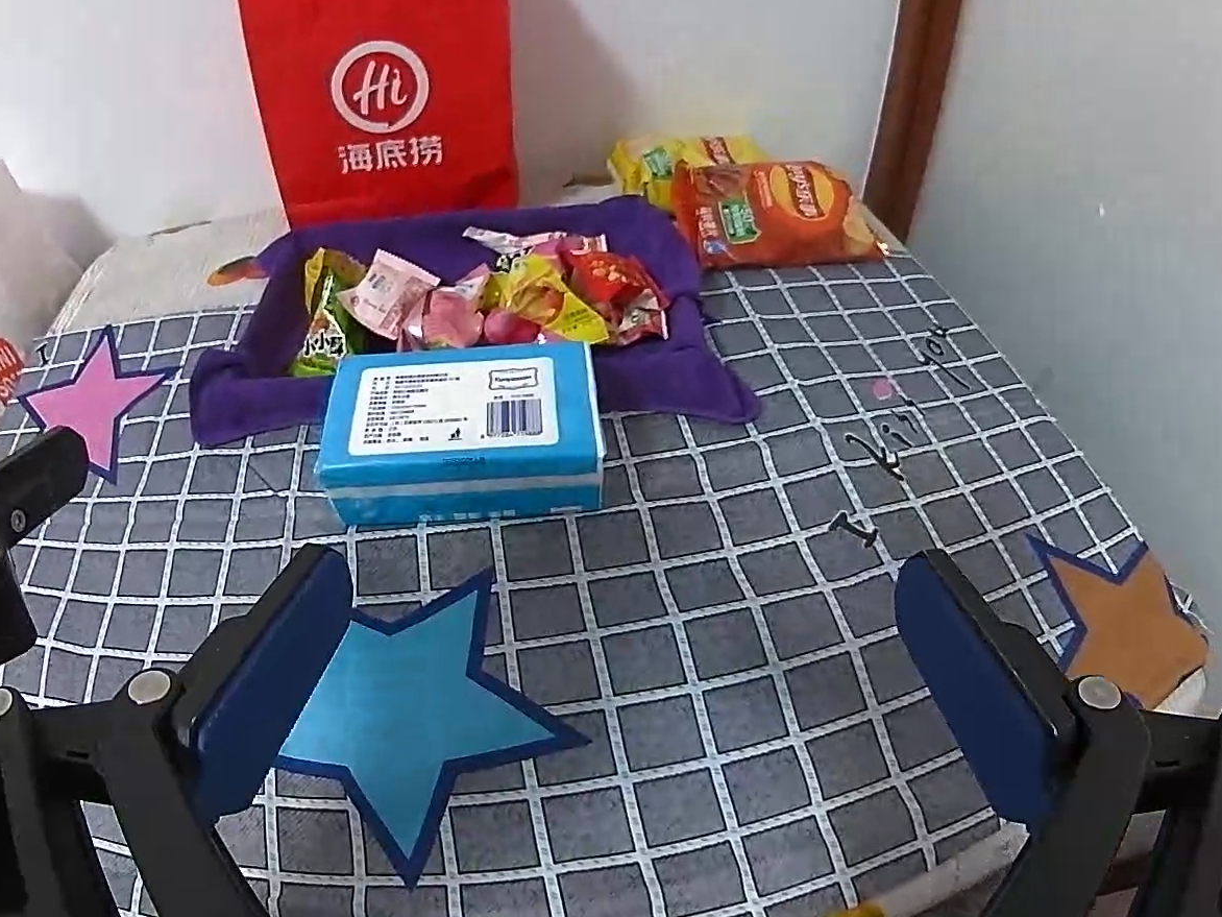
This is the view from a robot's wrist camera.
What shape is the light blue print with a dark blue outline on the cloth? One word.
Star

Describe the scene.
A two-fingered gripper reaches over a surface covered with a grey and white grid-patterned cloth printed with stars. Various wrapped snacks sit in a soft container, with a blue and white pack in front of it. Further back are a red bag and two snack bags against a pale wall.

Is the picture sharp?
It is fairly clear overall, but the small print is too soft to read easily.

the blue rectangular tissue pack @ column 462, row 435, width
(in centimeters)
About 9.9 centimetres

